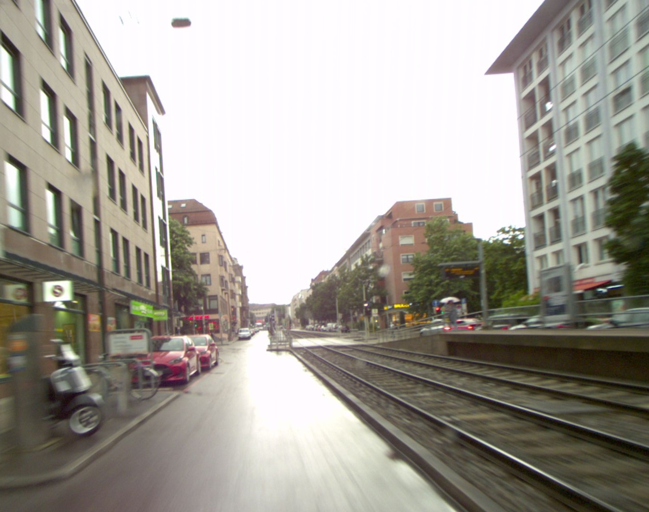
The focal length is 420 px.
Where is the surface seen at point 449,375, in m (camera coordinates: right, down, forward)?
(3.68, 3.69, 13.14)

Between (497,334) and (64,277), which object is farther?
(497,334)

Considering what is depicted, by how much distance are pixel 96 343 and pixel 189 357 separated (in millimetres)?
4780

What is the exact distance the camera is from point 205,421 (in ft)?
23.8

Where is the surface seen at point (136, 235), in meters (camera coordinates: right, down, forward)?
(-9.93, -1.06, 21.40)

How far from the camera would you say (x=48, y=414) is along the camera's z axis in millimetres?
5333

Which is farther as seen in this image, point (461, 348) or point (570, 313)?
point (461, 348)

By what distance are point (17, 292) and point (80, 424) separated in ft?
26.6

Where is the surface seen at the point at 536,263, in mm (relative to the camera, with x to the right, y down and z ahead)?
(15029, 887, 34106)

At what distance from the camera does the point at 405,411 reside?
7.88 m

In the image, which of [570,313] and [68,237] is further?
[570,313]

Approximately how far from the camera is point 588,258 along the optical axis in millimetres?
29588

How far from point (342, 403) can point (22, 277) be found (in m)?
8.90

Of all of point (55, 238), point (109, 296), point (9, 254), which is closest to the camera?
point (9, 254)

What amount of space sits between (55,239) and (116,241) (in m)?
5.67

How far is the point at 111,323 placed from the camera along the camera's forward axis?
16336 millimetres

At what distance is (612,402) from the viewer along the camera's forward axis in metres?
8.50

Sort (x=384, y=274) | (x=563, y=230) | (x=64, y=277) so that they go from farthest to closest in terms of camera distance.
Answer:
(x=384, y=274)
(x=563, y=230)
(x=64, y=277)

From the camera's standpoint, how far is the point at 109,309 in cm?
1643

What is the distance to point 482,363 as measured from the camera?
14703 mm

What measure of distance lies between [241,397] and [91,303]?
8.43 metres

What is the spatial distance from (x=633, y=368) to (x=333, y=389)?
696 centimetres

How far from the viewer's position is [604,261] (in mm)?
27984
